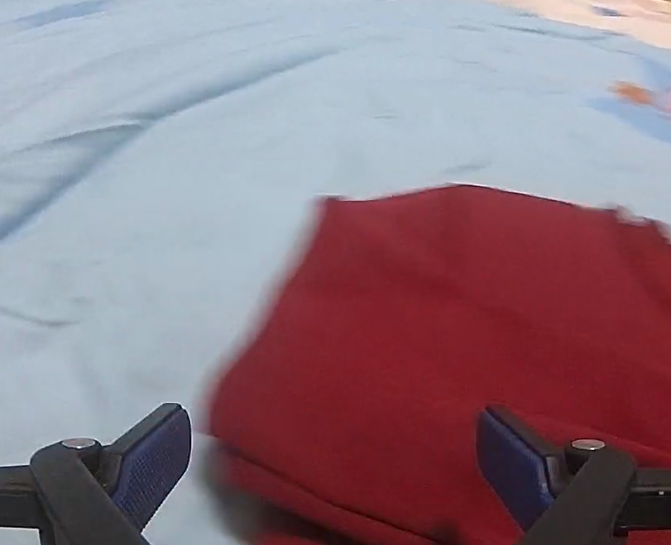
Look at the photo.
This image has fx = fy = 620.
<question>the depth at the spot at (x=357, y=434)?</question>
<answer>roughly 8.5 in</answer>
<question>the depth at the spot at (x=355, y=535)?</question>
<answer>roughly 7.5 in</answer>
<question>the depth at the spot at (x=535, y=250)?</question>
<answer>roughly 12.3 in</answer>
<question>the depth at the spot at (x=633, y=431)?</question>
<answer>roughly 8.9 in</answer>
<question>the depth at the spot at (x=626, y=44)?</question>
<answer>roughly 26.1 in</answer>
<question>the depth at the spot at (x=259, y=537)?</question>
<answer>roughly 7.9 in</answer>
